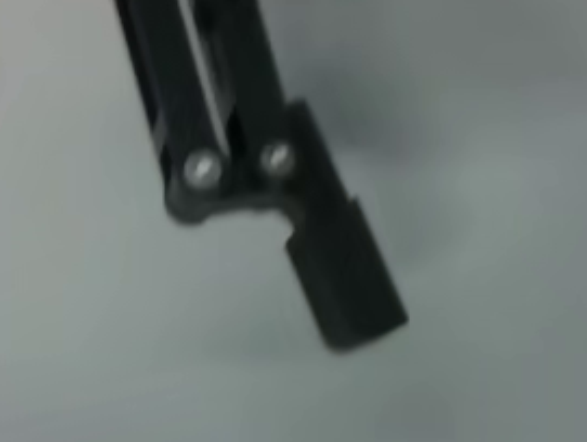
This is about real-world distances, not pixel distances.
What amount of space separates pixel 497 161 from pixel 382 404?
0.053 m

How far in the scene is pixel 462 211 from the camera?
24.8 cm

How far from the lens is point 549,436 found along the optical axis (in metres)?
0.227

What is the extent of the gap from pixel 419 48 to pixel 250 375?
75 millimetres

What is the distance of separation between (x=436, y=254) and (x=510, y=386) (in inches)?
1.15

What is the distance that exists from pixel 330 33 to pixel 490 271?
61mm

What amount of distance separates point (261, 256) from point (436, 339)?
3.7cm

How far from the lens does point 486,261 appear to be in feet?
0.798

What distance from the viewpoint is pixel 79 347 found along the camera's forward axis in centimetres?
24.4

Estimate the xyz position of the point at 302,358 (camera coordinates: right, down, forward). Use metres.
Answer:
(0.002, 0.025, 0.238)

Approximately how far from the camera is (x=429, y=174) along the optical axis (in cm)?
25.2

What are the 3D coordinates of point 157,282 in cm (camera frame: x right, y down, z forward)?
(-2.6, 1.2, 24.8)

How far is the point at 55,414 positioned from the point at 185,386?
0.079 feet

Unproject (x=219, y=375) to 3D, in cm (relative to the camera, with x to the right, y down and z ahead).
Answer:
(-1.3, 2.8, 23.8)

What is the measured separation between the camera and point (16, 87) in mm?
271

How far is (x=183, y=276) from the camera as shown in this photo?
0.248 m

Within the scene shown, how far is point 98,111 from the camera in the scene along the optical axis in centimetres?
26.6

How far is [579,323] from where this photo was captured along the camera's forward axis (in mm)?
236
